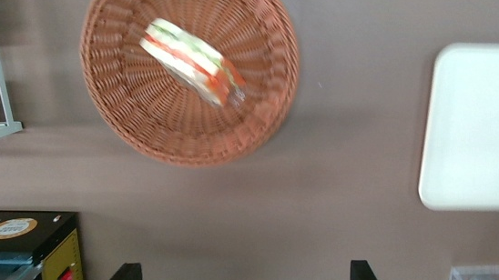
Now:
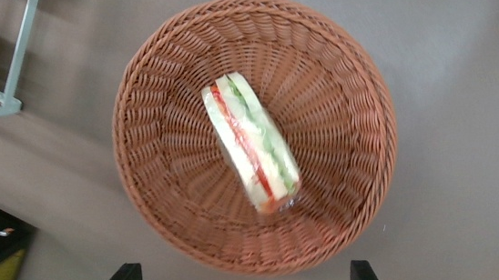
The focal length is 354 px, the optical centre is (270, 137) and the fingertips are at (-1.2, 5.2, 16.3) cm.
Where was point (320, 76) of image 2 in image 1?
out of view
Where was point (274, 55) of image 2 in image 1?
out of view
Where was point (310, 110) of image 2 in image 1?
[222, 22]
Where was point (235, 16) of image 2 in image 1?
out of view
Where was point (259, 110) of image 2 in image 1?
[182, 32]
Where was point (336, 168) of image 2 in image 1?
[262, 56]
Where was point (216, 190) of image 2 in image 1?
[188, 114]
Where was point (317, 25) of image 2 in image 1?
out of view
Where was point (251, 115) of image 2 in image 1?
[177, 37]
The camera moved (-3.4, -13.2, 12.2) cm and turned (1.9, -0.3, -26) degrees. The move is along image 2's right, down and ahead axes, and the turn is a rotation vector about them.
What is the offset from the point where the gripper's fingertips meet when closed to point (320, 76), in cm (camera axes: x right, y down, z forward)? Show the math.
Same point in image 1: out of view, so can't triangulate
Estimated depth ≈ 38.4 cm
Right of the camera = (x - centre x) × depth / focal length = (320 - 270) × 38.4 / 354 = 5.4 cm
Down from the camera = (y - centre y) × depth / focal length = (76 - 137) × 38.4 / 354 = -6.6 cm
From the fingertips = (right, down, depth) - fingertips = (5.4, -6.6, 38.4) - (-1.2, 5.2, 16.3) = (6.6, -11.8, 22.1) cm
Between the fingers? no
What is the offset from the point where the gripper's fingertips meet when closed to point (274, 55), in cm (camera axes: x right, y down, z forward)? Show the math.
Same point in image 1: out of view, so can't triangulate
Estimated depth ≈ 38.5 cm
Right of the camera = (x - centre x) × depth / focal length = (274 - 270) × 38.5 / 354 = 0.4 cm
Down from the camera = (y - centre y) × depth / focal length = (55 - 137) × 38.5 / 354 = -8.9 cm
From the fingertips = (right, down, depth) - fingertips = (0.4, -8.9, 38.5) - (-1.2, 5.2, 16.3) = (1.6, -14.1, 22.2) cm
Between the fingers? no
